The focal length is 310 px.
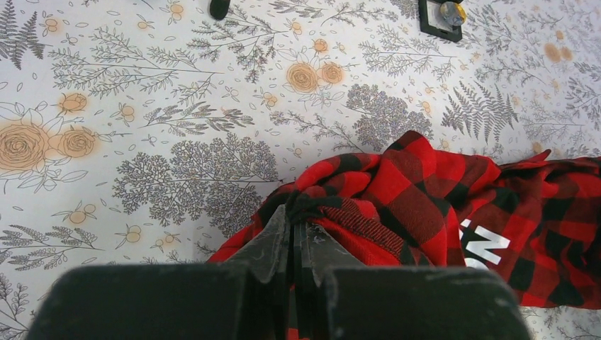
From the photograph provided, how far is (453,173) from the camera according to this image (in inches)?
12.62

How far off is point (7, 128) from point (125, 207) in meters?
0.117

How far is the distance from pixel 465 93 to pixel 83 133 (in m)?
0.480

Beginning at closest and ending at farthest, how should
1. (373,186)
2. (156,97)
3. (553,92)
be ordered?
(373,186) < (156,97) < (553,92)

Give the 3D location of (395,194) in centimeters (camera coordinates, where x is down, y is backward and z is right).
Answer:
(1.7, -23.9, 7.3)

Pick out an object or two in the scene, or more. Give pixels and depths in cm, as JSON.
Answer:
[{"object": "small black square frame box", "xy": [439, 33], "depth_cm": 45.1}]

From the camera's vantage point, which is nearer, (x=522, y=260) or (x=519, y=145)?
(x=522, y=260)

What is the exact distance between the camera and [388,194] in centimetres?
23.8

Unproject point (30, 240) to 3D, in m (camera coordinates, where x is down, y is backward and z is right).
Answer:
(0.055, -0.246, -0.221)

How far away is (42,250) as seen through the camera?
247mm

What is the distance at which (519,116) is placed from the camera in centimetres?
47.5

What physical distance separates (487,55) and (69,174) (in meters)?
0.581

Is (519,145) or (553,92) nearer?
(519,145)

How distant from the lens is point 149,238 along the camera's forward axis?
0.274 m

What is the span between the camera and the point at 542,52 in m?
0.535

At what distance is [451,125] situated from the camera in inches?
16.67

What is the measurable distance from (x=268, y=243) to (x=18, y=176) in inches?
11.05

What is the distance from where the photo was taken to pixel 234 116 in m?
0.326
